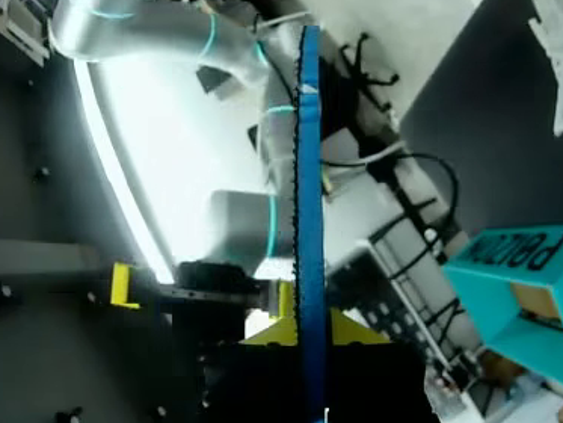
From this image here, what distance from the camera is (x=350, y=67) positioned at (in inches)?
94.12

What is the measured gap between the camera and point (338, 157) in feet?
10.535

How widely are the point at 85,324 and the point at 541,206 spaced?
3.202 metres

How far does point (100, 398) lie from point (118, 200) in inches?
73.15

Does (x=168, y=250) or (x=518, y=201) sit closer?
(x=518, y=201)

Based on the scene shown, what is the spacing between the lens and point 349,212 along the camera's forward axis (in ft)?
10.070

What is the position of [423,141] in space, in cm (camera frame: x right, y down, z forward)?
(37.1, -18.3, 76.5)

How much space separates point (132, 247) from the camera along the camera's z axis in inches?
112.10

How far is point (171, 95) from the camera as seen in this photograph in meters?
3.316

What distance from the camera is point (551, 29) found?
0.196m

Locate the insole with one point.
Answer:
(308,198)

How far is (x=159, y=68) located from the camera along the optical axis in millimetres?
3359

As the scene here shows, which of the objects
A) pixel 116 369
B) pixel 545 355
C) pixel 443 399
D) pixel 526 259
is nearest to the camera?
pixel 526 259

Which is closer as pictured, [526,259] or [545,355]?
[526,259]

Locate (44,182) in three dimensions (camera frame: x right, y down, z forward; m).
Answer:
(-2.664, -0.269, 2.827)

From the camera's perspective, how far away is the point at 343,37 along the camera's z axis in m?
2.292

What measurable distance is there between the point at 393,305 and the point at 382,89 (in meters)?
1.844

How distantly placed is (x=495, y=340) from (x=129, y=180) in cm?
353.9
